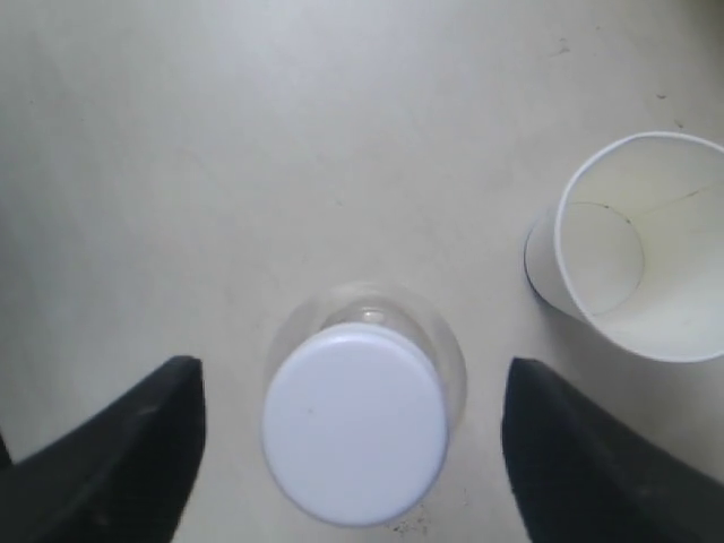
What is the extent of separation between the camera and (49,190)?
0.29m

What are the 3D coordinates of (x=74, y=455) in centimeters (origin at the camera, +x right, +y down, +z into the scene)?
(-3.9, 2.9, 7.7)

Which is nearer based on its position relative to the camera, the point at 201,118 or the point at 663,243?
the point at 663,243

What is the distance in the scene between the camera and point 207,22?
288 millimetres

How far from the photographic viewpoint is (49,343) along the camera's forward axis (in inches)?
10.99

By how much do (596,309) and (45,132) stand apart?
11.27 inches

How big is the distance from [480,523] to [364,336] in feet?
0.61

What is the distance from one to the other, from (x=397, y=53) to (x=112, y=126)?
0.15 metres

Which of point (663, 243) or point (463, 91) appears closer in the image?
point (663, 243)

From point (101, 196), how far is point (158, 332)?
0.246 ft

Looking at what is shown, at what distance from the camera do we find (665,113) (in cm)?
26.9

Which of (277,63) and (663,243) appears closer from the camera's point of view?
(663,243)

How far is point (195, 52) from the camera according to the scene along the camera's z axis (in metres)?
0.29

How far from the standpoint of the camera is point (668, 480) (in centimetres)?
7.4

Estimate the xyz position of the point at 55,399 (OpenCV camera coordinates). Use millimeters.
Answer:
(-149, 75, 276)

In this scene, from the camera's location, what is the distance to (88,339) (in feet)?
0.91

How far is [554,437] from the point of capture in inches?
3.75
